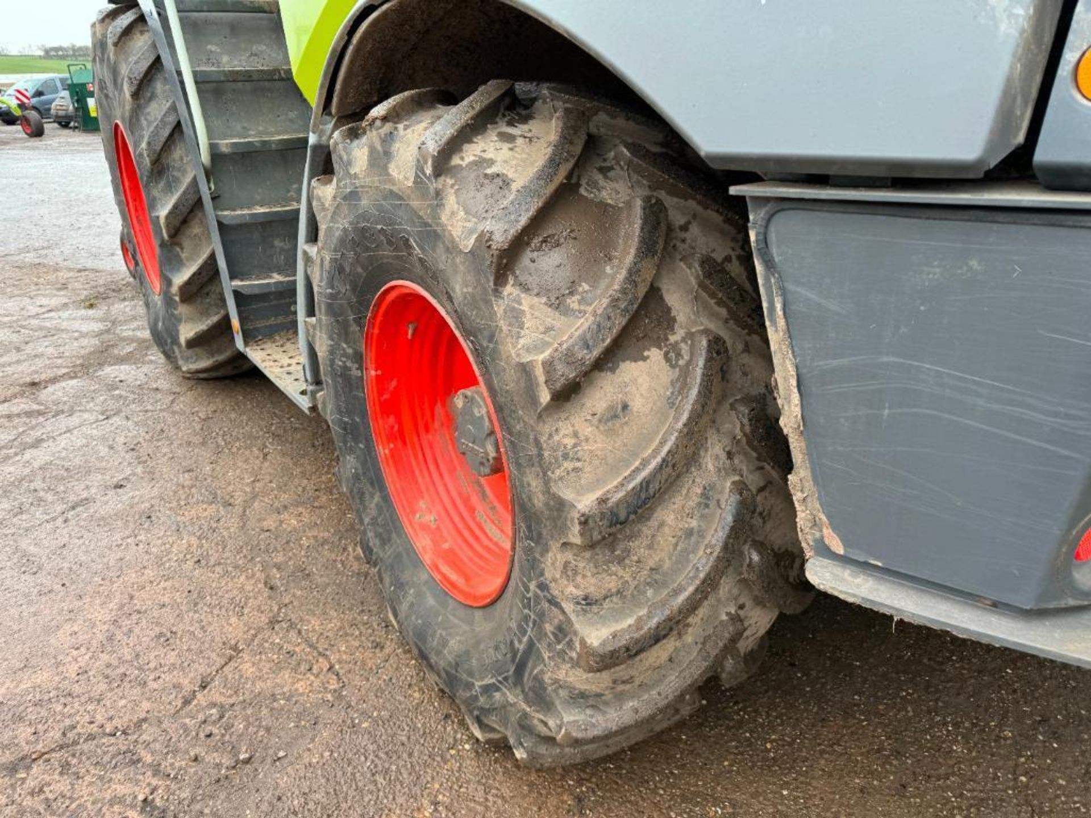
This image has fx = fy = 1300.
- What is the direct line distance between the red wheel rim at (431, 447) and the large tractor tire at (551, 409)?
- 1.05 metres
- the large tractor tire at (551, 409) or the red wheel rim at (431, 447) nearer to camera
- the large tractor tire
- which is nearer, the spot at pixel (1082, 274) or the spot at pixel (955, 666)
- the spot at pixel (1082, 274)
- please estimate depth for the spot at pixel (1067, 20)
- 1.84 metres
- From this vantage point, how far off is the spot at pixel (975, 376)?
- 1.98 metres
